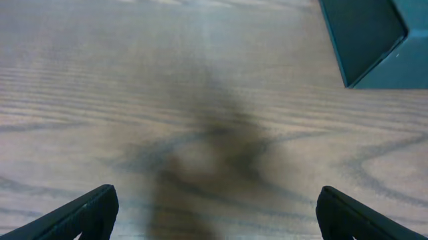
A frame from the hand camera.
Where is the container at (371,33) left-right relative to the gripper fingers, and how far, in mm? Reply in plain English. For the fingers to line up with the container at (371,33), the hand should shift 153 mm right.
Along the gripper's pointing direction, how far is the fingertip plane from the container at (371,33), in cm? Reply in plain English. Moving straight along its axis, the tool tip reaches the level of the container at (371,33) after 15.6 cm.
